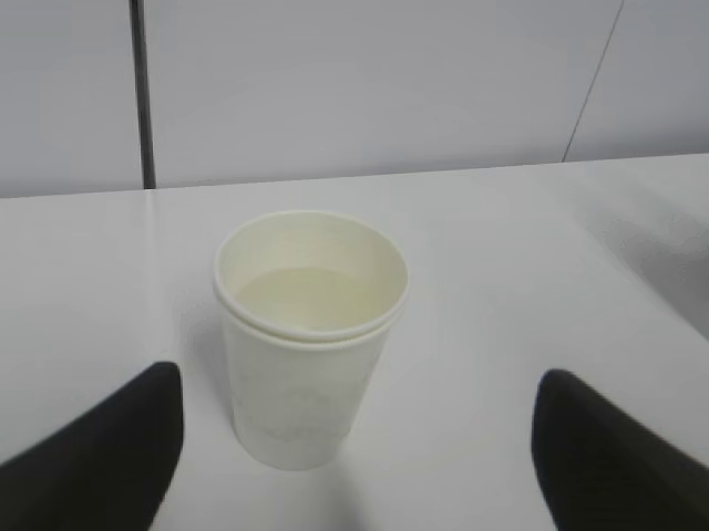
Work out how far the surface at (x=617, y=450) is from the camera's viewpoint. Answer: 7.8 cm
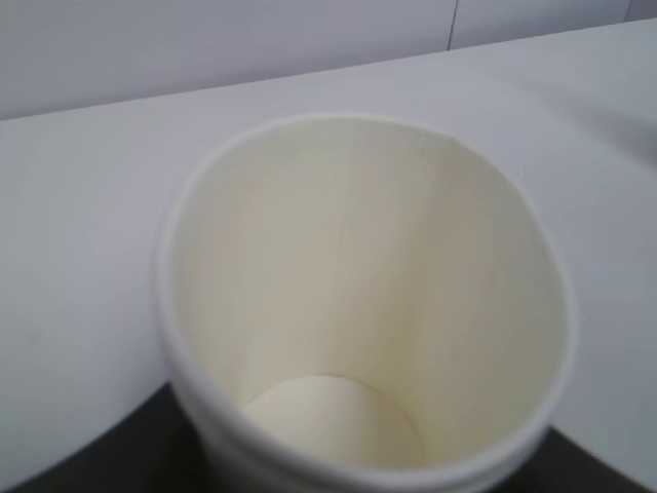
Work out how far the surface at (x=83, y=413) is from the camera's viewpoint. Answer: 14.5 cm
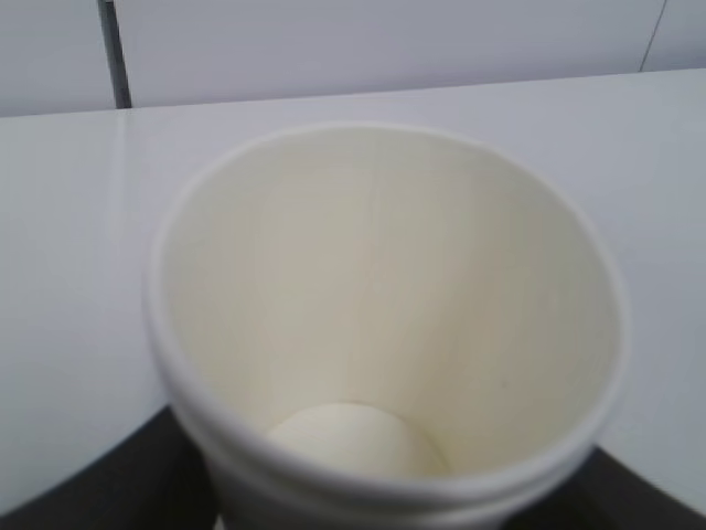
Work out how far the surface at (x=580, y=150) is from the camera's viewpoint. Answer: 30.6 cm
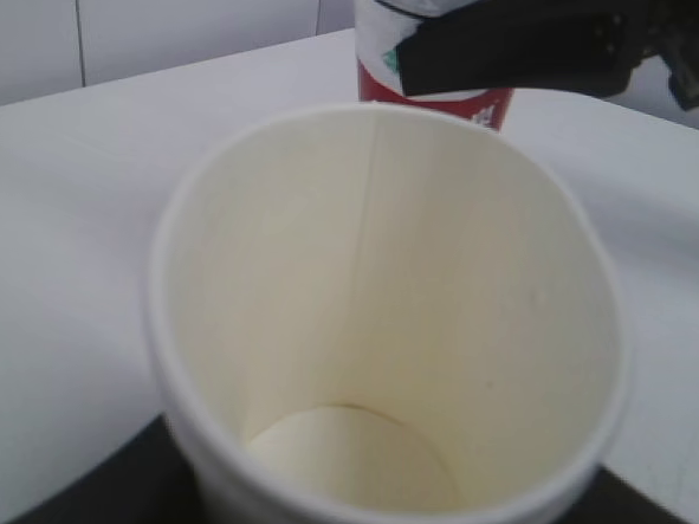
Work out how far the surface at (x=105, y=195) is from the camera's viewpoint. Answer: 29.1 cm
